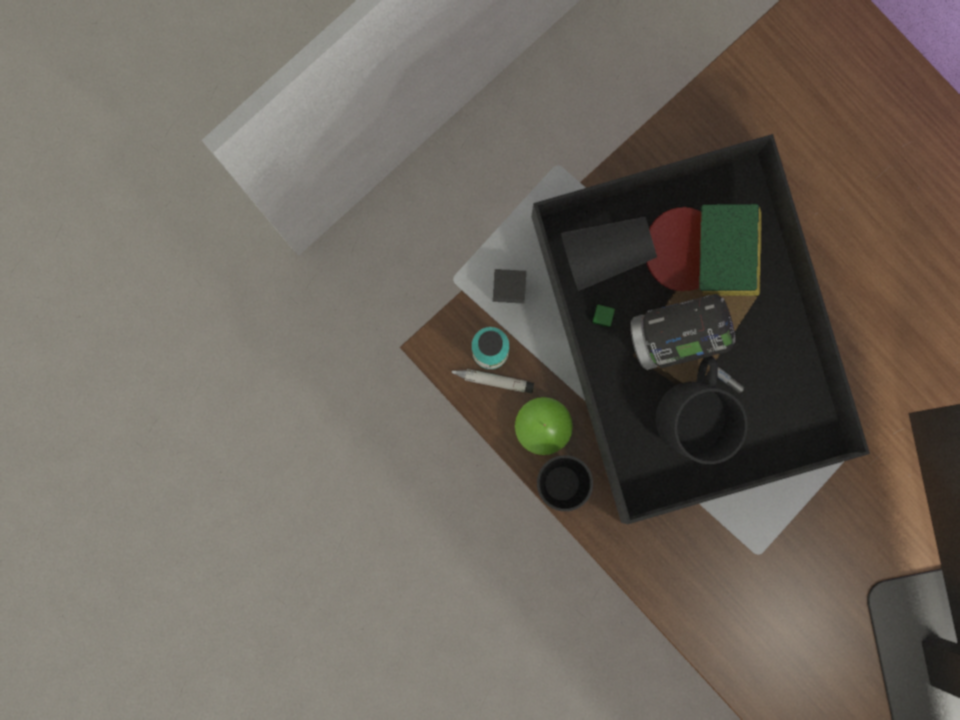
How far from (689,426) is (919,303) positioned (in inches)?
13.41

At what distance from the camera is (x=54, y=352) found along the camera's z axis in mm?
3228

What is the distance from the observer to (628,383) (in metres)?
2.457

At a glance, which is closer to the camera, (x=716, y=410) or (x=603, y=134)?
(x=716, y=410)

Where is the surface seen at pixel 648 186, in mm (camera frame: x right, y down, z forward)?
(212, -218, 2473)

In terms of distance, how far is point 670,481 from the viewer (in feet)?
8.033

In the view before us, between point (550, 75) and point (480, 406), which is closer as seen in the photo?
point (480, 406)

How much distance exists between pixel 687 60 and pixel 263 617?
1151mm

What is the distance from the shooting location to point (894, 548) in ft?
8.025

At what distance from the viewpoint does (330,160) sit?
278.5cm

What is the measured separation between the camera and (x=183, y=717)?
10.463ft

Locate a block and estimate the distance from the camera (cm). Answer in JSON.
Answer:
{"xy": [509, 286], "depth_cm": 241.5}

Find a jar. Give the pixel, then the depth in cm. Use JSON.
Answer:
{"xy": [683, 332], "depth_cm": 230.9}

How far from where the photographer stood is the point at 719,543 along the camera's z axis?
8.030 ft

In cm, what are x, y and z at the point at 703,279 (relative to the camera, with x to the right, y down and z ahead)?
(26.7, -9.6, 234.7)

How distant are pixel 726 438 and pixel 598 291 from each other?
25.1cm

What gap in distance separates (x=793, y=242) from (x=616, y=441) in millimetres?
329

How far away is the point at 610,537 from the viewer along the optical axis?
244.9cm

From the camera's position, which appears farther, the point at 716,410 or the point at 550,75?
the point at 550,75
